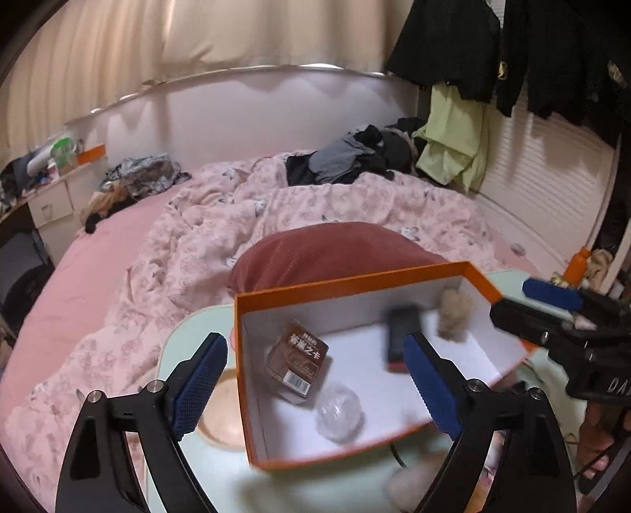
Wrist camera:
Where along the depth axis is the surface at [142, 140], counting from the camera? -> It's about 91.0cm away.
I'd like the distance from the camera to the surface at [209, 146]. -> The depth is 105.3cm.
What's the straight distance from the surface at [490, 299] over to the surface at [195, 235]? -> Roughly 54.0cm in a straight line.
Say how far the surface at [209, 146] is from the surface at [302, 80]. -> ~58.1cm
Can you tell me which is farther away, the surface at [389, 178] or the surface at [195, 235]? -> It would be the surface at [389, 178].
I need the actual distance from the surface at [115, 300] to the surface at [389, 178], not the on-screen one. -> Straight line: 101.6cm.
